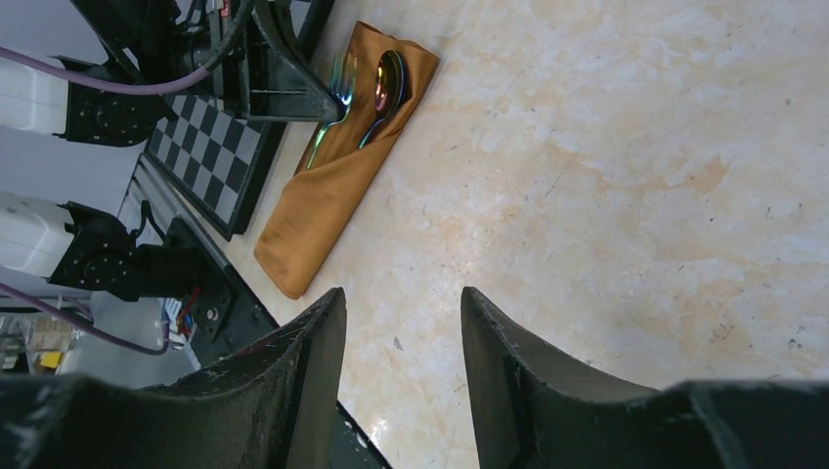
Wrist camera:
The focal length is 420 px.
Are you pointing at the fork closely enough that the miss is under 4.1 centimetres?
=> Nope
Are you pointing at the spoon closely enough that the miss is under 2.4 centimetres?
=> Nope
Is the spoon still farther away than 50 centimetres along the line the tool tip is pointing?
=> Nope
